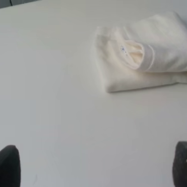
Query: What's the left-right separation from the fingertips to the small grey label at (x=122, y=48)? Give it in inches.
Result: Maybe 2.9 in right.
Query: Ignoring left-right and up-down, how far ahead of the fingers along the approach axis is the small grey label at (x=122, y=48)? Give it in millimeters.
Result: Around 403 mm to go.
